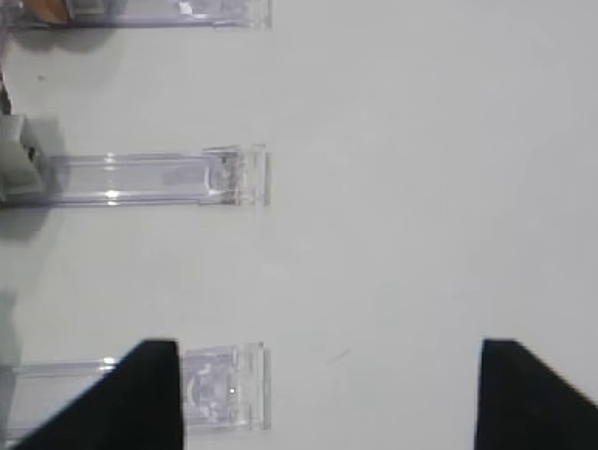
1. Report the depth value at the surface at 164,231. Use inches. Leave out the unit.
14.6
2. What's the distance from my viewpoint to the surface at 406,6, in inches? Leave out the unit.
19.3
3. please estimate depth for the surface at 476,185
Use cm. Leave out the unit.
39.5
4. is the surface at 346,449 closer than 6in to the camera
Nope
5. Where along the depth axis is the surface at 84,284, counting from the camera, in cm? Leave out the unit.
35.2
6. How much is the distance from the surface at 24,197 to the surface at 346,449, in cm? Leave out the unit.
19.8
